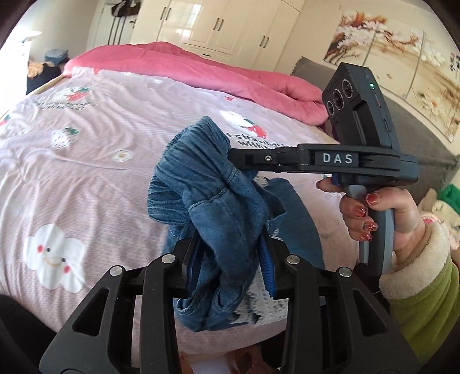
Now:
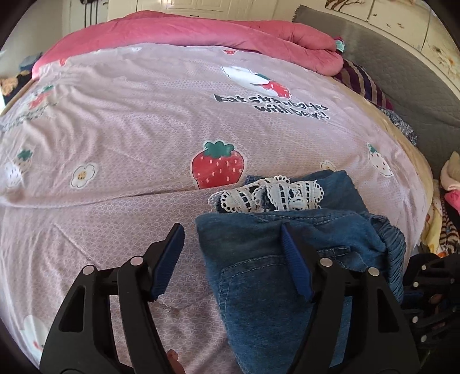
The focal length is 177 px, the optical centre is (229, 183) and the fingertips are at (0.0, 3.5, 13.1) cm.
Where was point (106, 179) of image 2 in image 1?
[139, 161]
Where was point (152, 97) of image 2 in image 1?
[170, 122]
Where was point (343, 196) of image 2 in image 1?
[283, 192]
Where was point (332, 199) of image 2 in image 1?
[273, 191]
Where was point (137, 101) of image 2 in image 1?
[160, 122]
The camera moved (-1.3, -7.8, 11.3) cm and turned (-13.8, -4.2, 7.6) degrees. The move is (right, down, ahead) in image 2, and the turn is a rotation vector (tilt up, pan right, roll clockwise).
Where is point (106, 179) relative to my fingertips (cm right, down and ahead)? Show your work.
In image 1: (139, 161)
Lens distortion: large, but it has little effect on this depth
Corrected for the turn = (139, 161) rotated by (13.8, 4.2, -7.6) degrees = (146, 129)
Parallax in y = 129 - 179 = -50 px
Pixels from centre = 129 - 183 = -54 px
Depth = (focal length · move down - pixels from centre · move ahead) / parallax = (177 · (-7.8) - (-54) · 11.3) / (-50) = (-1380.6 - (-610.2)) / (-50) = -770.4 / (-50) = 15.4 cm
Right of the camera ≈ -13.0 cm
Down from the camera ≈ -0.4 cm
From the fingertips = (right, down, depth) - fingertips = (-13.0, -0.4, 15.4) - (0.0, 3.5, 13.1) = (-13.0, -3.9, 2.3) cm
If I closed now, would that point be between the fingertips? no
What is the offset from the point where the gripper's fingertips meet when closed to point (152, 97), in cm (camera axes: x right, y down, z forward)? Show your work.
In image 1: (170, 122)
Lens distortion: too large to triangulate
Estimated depth ≈ 23.6 cm
Right of the camera ≈ -12.1 cm
Down from the camera ≈ -13.6 cm
From the fingertips = (right, down, depth) - fingertips = (-12.1, -13.6, 23.6) - (0.0, 3.5, 13.1) = (-12.1, -17.1, 10.5) cm
If I closed now, would that point be between the fingertips? no
